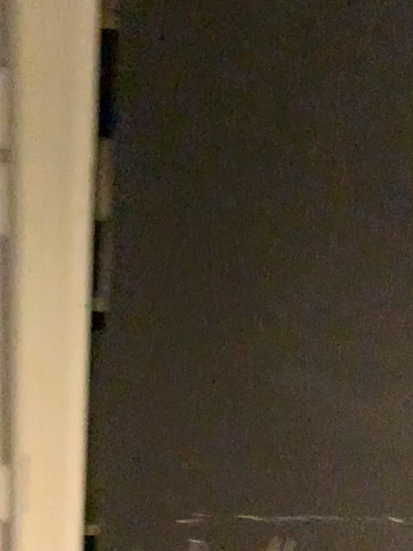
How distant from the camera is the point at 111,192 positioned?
3.82 feet

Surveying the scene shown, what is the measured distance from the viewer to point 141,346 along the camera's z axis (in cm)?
128

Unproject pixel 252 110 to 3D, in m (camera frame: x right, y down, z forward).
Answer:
(0.06, -0.21, 1.14)

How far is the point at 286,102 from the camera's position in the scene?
1.14m

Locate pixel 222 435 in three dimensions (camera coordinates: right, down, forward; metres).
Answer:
(0.02, 0.24, 1.36)

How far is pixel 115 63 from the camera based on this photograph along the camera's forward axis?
3.50ft

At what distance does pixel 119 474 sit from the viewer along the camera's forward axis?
4.49ft

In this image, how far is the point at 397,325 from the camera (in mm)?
1317

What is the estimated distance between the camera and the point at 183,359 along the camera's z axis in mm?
1292

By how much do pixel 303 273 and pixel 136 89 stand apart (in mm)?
348

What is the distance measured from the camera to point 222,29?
1091 mm

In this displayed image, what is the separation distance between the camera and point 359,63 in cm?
113

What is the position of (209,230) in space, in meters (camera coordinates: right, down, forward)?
(0.00, -0.06, 1.21)
